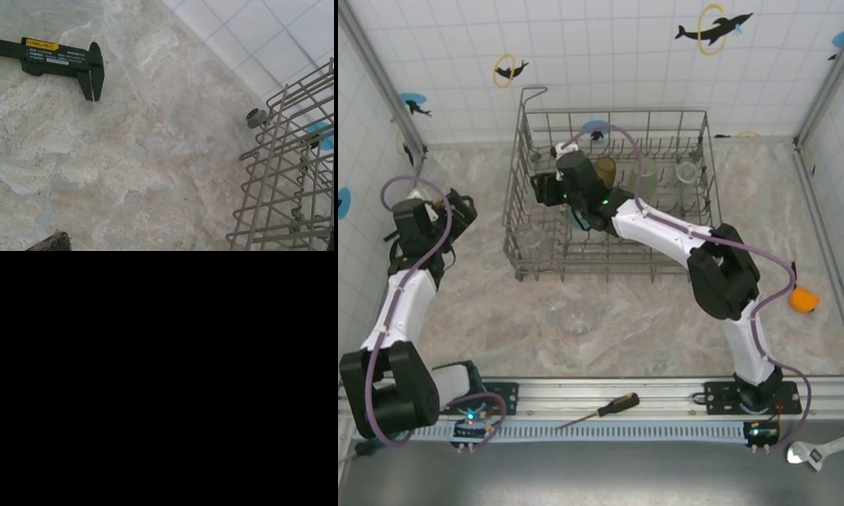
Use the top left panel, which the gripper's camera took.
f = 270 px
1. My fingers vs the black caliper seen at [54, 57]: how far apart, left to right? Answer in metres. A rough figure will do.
left: 0.14
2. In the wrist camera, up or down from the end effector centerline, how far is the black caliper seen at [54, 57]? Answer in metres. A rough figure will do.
up: 0.04
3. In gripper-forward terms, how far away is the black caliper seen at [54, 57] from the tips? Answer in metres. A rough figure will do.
0.21
